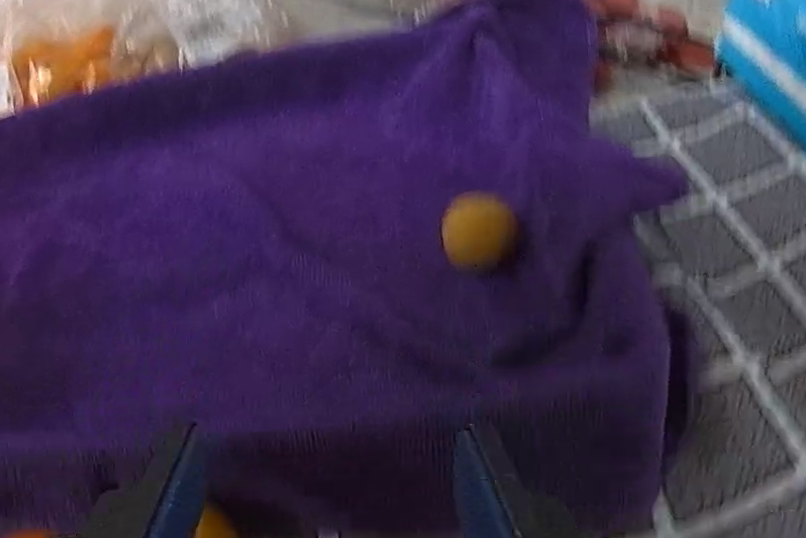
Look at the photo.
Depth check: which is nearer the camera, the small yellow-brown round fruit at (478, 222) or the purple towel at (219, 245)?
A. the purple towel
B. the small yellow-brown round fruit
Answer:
B.
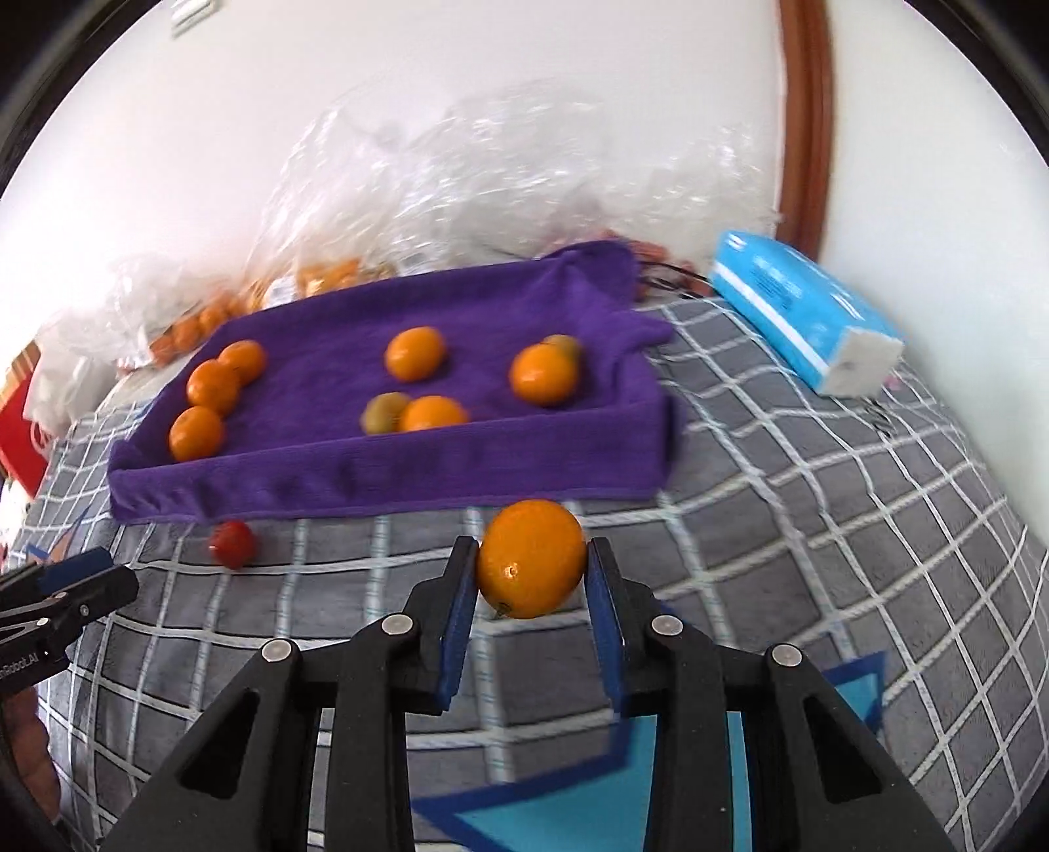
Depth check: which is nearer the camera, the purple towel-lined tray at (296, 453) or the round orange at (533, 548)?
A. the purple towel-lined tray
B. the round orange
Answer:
B.
